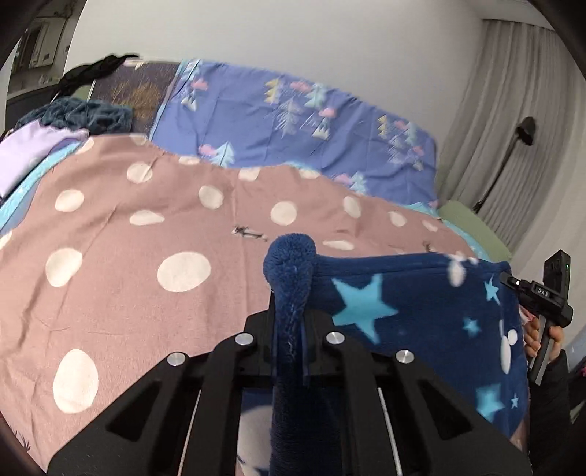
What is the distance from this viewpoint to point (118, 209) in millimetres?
325

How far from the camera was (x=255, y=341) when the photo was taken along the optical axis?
81 mm

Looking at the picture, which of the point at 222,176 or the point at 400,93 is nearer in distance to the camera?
the point at 222,176

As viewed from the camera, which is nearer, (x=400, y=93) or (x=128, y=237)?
(x=128, y=237)

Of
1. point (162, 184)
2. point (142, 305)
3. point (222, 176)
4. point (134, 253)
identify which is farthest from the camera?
point (222, 176)

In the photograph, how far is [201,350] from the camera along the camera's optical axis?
180 mm

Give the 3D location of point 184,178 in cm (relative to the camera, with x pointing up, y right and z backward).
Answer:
(14.9, -26.2, -50.4)

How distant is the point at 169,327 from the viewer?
18.7cm

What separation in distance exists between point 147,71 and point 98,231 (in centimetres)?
90.6

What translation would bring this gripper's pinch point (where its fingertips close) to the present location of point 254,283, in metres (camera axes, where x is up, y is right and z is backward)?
(-0.020, -0.044, -0.143)

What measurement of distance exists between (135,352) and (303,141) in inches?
37.01

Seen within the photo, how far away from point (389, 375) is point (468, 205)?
5.220 feet

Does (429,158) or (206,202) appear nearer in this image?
(206,202)

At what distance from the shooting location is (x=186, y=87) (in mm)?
727

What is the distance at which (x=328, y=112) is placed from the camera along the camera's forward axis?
91.4 cm

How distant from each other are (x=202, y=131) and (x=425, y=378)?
0.953 metres

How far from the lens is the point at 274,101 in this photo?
846 millimetres

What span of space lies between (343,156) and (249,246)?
0.797m

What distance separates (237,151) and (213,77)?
15.31 inches

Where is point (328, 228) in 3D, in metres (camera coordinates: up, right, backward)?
(0.026, 0.097, -0.572)

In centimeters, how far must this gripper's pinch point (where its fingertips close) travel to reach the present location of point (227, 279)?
15.5

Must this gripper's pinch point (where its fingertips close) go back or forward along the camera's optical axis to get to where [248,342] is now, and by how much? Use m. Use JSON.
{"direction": "back", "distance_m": 0.051}

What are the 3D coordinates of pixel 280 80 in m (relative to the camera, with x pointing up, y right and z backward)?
(0.712, -0.044, -0.832)

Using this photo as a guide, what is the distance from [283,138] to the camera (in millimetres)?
883

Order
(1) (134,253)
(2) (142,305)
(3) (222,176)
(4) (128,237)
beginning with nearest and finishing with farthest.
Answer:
(2) (142,305) < (1) (134,253) < (4) (128,237) < (3) (222,176)

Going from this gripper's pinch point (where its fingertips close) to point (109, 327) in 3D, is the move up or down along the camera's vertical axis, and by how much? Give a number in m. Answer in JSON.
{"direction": "down", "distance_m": 0.054}

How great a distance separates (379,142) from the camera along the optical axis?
3.325 feet
